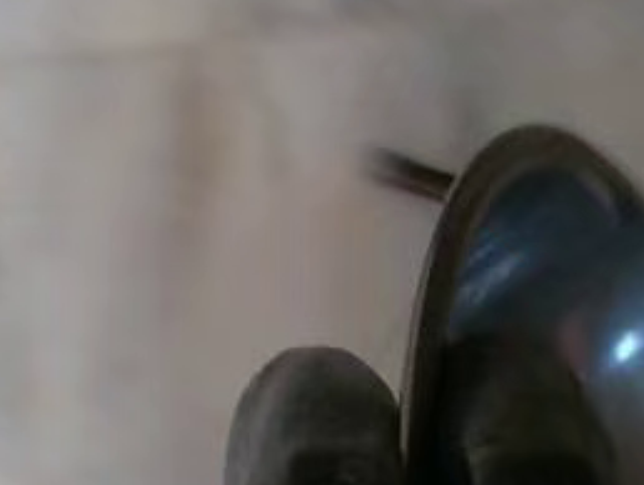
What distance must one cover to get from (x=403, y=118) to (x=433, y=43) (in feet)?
0.220

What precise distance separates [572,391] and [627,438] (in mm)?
106

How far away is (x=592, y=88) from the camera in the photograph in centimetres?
82.1

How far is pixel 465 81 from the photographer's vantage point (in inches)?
31.95

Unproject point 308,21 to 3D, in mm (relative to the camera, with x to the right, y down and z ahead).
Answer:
(-10, -171, 807)

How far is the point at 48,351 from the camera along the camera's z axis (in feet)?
2.138

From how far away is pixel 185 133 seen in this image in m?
0.742

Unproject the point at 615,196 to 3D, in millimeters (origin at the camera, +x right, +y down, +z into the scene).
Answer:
(49, -8, 170)

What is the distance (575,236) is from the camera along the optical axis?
16.5 cm

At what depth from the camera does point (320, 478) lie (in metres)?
0.068

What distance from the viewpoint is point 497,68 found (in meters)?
0.816

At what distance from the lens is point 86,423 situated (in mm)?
646

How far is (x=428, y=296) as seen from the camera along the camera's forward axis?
107 millimetres

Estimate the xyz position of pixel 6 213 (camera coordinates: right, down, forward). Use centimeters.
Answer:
(-20.7, -1.8, 66.8)
